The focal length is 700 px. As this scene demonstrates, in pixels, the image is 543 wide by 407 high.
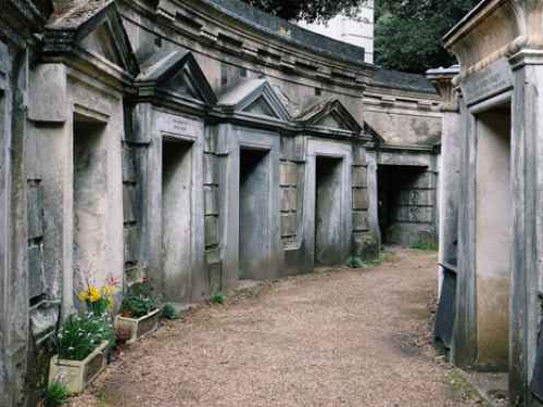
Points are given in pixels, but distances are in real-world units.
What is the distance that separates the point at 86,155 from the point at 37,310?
8.17 feet

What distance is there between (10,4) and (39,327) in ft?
6.98

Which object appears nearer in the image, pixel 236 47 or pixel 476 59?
pixel 476 59

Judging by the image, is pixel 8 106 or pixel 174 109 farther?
pixel 174 109

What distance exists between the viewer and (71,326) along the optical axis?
5673 mm

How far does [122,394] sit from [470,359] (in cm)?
292

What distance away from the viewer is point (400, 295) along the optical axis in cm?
1062

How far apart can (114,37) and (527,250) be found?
14.3 feet

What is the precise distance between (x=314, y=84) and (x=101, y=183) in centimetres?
703

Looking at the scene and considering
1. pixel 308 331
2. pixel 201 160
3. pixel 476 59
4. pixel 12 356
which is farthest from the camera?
pixel 201 160

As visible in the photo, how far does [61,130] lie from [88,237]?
1.60 meters

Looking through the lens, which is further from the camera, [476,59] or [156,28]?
[156,28]

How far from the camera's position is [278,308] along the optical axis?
30.7 feet

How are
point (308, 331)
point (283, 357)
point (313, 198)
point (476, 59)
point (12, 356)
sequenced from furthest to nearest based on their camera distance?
point (313, 198) > point (308, 331) > point (283, 357) > point (476, 59) > point (12, 356)

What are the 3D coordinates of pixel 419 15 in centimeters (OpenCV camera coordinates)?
(456, -577, 2148)

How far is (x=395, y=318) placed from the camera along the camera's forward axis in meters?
8.84

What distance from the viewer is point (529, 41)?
4.53 m

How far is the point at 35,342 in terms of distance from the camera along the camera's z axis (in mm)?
4573

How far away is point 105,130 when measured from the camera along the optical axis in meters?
7.19

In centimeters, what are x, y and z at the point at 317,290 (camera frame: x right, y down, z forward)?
(73, 137, 1105)

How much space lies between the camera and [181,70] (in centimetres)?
864

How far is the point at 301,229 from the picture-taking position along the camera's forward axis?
12.7 m

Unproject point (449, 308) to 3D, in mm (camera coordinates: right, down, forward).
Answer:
(1718, 1019, 6757)
